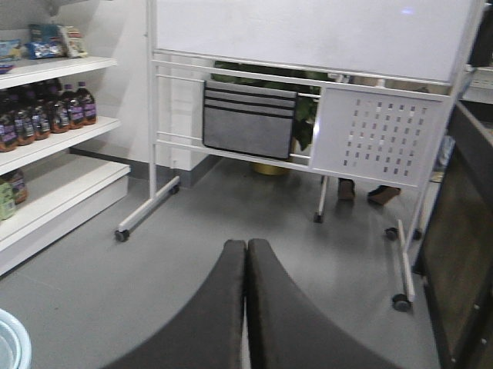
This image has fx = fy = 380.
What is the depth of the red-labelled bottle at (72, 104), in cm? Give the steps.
Real span ≈ 20.6 cm
Edges: (66, 85), (79, 127)
Span in the image = sqrt((79 - 66)^2 + (127 - 85)^2) = 44 px
Depth = focal length * real span / span in the image = 380 * 20.6 / 44 = 177.9 cm
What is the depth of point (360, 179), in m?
1.573
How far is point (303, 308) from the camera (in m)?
0.079
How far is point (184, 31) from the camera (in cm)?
156.5
